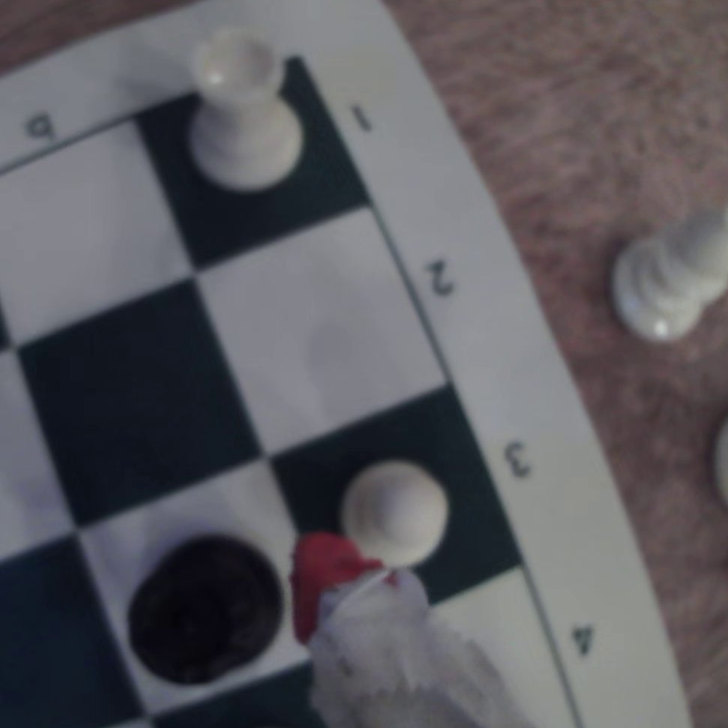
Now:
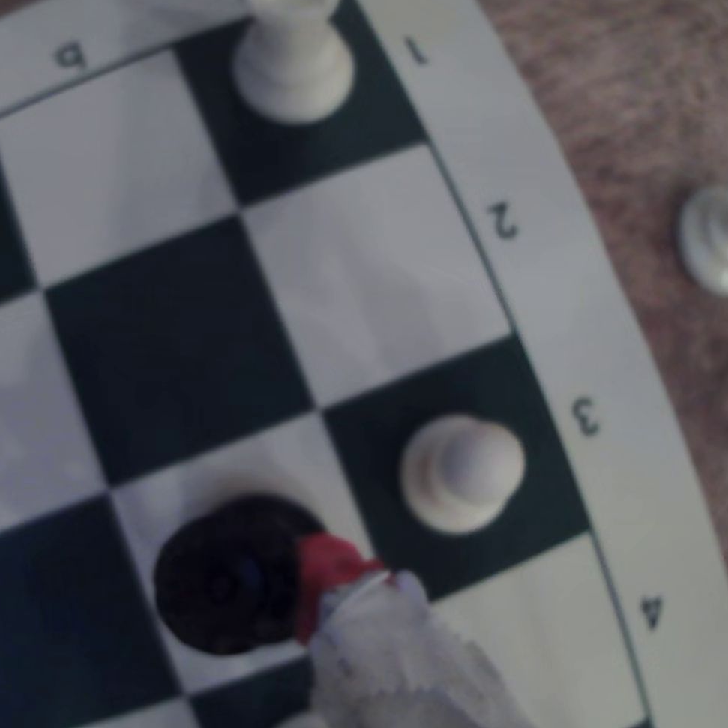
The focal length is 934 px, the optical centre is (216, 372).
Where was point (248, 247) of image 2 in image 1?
[202, 308]
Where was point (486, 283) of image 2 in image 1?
[424, 338]
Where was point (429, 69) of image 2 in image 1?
[373, 135]
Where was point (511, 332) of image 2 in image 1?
[447, 382]
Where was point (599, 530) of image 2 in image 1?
[530, 564]
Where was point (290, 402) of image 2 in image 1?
[240, 450]
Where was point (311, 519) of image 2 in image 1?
[261, 559]
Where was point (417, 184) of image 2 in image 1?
[360, 245]
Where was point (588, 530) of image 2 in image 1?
[519, 565]
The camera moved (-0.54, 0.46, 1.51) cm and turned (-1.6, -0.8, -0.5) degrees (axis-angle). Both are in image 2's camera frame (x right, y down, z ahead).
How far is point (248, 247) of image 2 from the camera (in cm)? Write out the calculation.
Match in image 1: (202, 308)
Lens distortion: small
With the camera's turn undone = (202, 308) rotated by (1.6, 0.8, 0.5) degrees = (216, 282)
Shift in y = 282 - 247 = 35 px
Pixels from centre = 282 - 372 = -90 px
Depth = (focal length × move down - pixels from centre × move ahead) / shift = (934 × 0.46 - (-90) × 1.51) / 35 = (429.64 - (-135.9)) / 35 = 565.54 / 35 = 16.2 cm
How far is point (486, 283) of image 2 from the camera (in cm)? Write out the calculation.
Match in image 1: (424, 338)
Lens distortion: too large to triangulate
Depth by eye ≈ 15.4 cm
